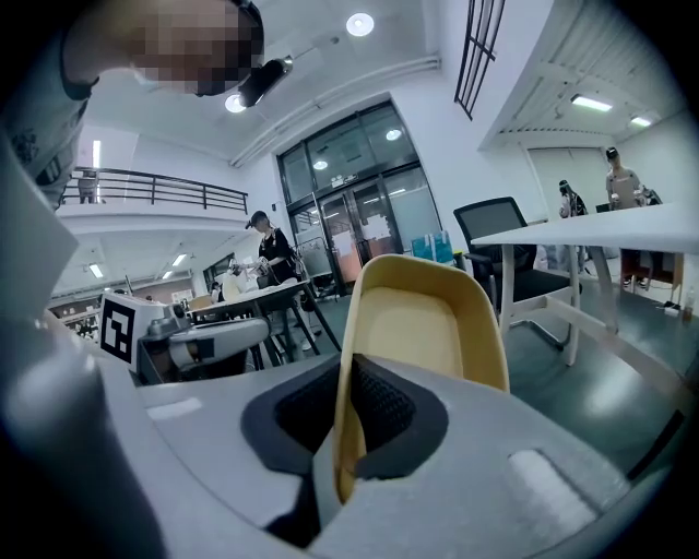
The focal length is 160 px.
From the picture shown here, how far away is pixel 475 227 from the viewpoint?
89.8cm

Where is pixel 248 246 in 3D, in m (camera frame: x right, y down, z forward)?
(-2.978, -0.770, 4.434)

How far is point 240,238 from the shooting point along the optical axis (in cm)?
447.5

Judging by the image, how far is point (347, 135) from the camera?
11.028 feet

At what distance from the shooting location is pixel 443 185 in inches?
102.94

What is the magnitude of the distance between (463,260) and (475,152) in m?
2.129

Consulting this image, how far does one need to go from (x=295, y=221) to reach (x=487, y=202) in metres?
4.128

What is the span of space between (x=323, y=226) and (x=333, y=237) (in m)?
0.354

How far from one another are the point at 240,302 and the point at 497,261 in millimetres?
1568

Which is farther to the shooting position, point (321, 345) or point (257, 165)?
point (257, 165)

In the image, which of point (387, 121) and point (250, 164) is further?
point (250, 164)

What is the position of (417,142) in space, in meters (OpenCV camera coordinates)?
(1.362, -2.565, 2.624)

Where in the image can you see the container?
(422, 326)

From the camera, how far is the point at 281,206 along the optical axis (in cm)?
388.2

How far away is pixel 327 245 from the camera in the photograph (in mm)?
3788

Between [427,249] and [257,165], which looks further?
[257,165]

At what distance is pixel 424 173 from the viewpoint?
9.683ft

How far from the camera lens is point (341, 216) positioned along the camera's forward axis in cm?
365.9
